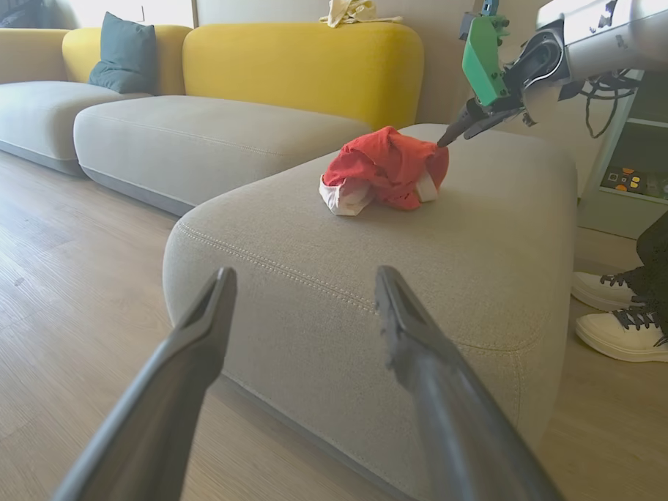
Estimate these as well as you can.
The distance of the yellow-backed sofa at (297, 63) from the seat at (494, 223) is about 106 cm.
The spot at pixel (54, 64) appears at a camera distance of 195 cm.
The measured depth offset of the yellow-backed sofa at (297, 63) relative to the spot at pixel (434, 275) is 86 cm.
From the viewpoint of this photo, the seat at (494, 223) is 52 cm away.
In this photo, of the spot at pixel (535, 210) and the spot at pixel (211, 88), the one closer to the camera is the spot at pixel (535, 210).
